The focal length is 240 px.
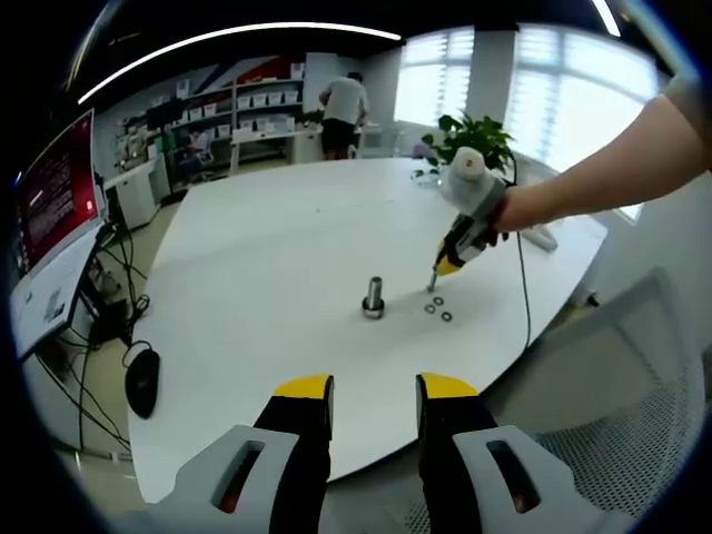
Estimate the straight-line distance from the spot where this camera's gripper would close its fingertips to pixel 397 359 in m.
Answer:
0.197

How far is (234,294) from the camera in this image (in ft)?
1.208

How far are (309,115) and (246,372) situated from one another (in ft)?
11.469

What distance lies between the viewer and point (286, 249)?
1.582 ft

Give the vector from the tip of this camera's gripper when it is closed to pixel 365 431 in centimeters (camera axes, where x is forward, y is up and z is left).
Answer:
(10.0, -13.0, 0.3)

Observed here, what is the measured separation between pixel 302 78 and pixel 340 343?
535.5 cm

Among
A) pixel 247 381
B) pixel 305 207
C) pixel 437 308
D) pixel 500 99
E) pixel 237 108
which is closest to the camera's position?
pixel 247 381

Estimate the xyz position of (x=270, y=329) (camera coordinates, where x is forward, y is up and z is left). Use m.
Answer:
(0.323, -0.087, 0.149)

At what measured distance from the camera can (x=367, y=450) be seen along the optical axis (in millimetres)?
206

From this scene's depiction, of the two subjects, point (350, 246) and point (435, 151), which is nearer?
point (350, 246)

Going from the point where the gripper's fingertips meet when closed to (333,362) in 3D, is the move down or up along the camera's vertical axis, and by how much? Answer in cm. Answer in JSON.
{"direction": "down", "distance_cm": 6.9}

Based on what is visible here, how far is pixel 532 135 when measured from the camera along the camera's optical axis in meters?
1.749

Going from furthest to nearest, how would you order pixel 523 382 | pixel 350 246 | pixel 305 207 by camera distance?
pixel 305 207 → pixel 350 246 → pixel 523 382

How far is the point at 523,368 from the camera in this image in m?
0.297

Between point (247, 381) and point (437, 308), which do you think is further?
point (437, 308)

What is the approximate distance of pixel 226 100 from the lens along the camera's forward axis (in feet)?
10.206

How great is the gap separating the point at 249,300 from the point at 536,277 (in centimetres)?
62.9

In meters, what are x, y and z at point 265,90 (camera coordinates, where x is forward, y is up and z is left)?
(3.364, 3.652, 2.125)

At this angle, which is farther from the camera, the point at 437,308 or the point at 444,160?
the point at 444,160

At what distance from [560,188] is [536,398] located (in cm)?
29.8

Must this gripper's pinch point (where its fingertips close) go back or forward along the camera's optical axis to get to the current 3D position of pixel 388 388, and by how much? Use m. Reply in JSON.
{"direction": "forward", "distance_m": 0.146}

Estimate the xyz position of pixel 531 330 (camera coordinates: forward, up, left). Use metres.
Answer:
(0.350, -0.108, -0.294)

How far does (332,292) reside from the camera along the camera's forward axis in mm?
397

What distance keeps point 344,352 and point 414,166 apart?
1157mm

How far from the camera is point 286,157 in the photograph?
3.621 meters

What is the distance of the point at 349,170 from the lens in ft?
3.306

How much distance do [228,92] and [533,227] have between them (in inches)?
211.23
